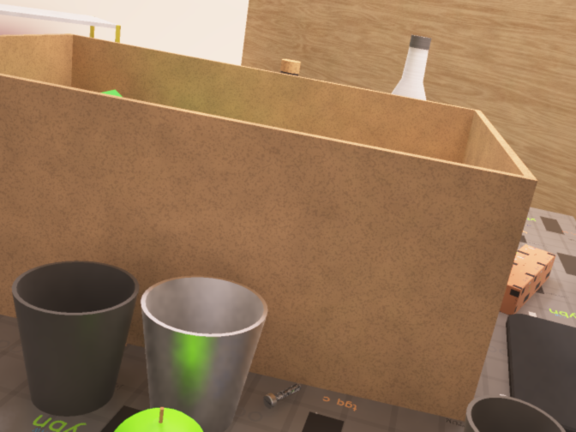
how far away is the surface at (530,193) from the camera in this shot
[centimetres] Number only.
44.7
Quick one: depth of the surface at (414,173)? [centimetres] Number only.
46.0
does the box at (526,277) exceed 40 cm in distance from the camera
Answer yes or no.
Yes.
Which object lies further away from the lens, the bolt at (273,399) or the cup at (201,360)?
bolt
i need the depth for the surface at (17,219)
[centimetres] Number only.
54.0
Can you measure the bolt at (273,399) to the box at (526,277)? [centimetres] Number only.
41.6
